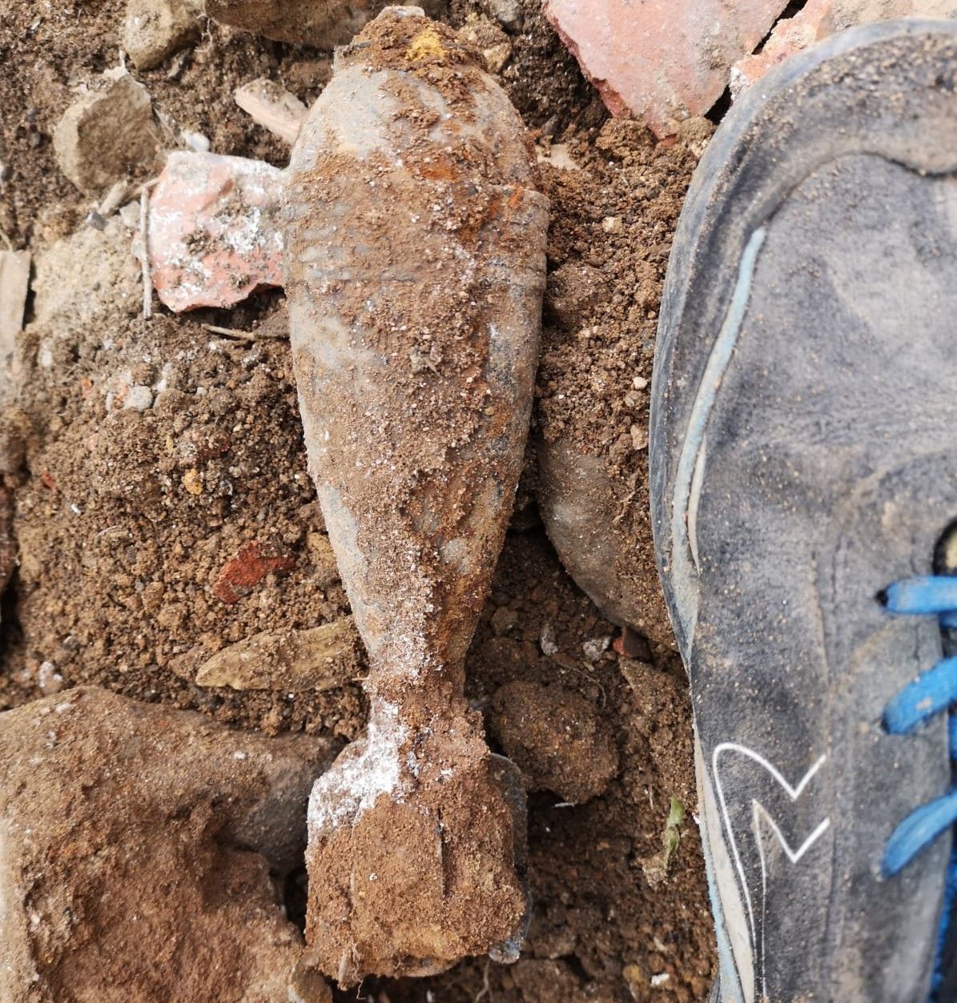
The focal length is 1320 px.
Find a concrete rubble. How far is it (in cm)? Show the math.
Pixel: (107, 134)
Edges: (79, 189), (135, 82)
Apparent size = sqrt((135 - 79)**2 + (189 - 82)**2) = 121 px
Actual size ~ 2.5 cm
Depth = focal length * actual size / apparent size = 1320 * 2.5 / 121 = 27.3 cm
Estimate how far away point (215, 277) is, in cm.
25.9
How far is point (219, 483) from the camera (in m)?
0.257
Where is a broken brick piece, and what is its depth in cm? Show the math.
Pixel: (215, 230)
Edges: (193, 309), (231, 157)
Apparent size = sqrt((231 - 193)**2 + (309 - 157)**2) = 157 px
Actual size ~ 3.1 cm
Depth = focal length * actual size / apparent size = 1320 * 3.1 / 157 = 26.1 cm
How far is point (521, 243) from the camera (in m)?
0.228
